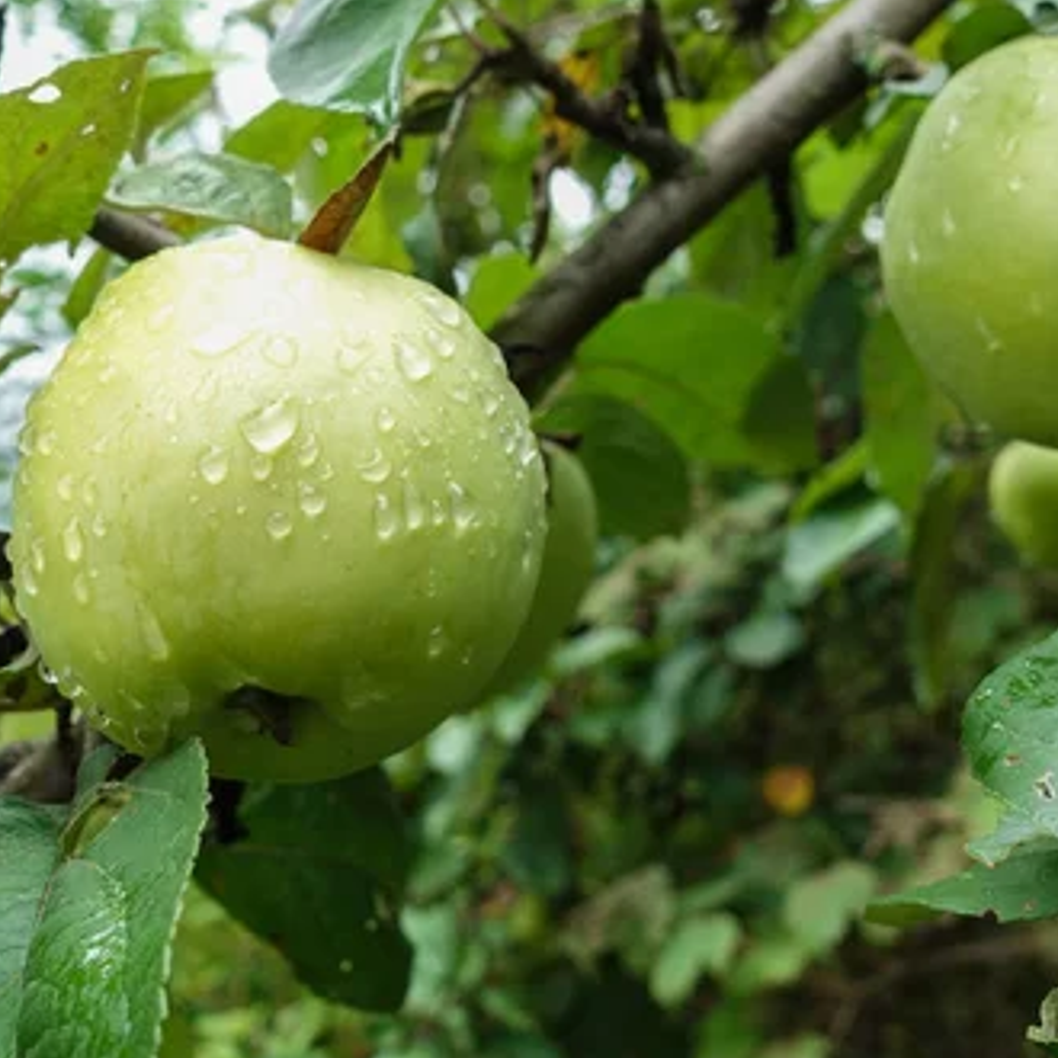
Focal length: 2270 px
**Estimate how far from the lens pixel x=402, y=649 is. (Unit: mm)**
298 millimetres

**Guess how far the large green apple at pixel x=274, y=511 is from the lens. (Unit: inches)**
11 inches

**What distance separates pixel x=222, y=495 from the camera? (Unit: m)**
0.29 metres

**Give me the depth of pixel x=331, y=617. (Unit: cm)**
29 centimetres

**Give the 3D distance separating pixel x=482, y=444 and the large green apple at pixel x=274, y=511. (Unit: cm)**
3 centimetres

